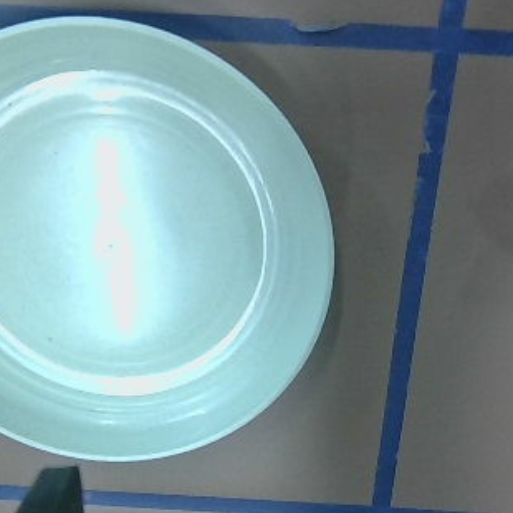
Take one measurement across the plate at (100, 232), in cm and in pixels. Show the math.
True size ≈ 19.5 cm
Edge pixels: (98, 19), (98, 459)
Size in pixels = 459 − 19 = 440 px
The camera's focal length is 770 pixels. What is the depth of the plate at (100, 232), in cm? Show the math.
Distance = focal length × true size / size in pixels = 770 × 19.5 / 440 = 34.1 cm
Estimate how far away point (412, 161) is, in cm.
32.9
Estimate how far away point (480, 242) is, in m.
0.343
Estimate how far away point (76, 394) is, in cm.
36.8
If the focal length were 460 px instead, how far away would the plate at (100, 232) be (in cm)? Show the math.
Distance = focal length × true size / size in pixels = 460 × 19.5 / 440 = 20.4 cm
